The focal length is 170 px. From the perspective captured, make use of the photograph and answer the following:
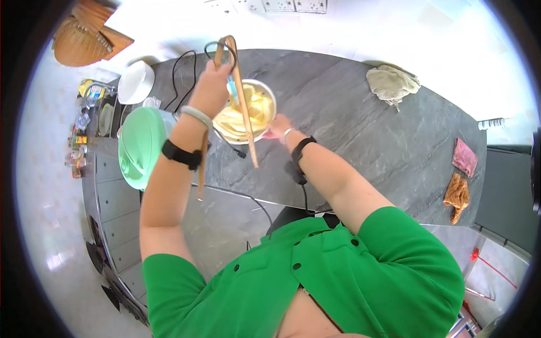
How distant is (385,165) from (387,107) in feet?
0.748

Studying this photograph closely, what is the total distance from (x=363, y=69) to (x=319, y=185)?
0.532 m

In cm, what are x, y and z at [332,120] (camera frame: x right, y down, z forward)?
(18.2, -18.0, 58.2)

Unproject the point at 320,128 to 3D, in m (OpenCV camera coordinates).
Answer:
(0.138, -0.149, 0.591)

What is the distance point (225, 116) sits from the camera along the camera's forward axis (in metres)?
0.540

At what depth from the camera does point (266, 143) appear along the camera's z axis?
622 mm

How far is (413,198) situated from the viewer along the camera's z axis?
0.566 meters

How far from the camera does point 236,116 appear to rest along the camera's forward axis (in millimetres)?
541

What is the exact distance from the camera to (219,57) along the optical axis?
0.299 meters

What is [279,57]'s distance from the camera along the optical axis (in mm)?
579

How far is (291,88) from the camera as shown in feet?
1.944

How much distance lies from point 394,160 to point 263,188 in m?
0.514

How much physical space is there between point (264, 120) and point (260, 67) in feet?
0.792

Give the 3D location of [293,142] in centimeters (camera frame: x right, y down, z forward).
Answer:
(2.9, -7.2, 43.1)

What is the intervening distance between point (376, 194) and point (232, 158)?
0.526m

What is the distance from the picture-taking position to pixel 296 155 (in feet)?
1.344

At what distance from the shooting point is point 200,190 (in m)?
0.294

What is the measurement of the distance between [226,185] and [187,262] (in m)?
0.467
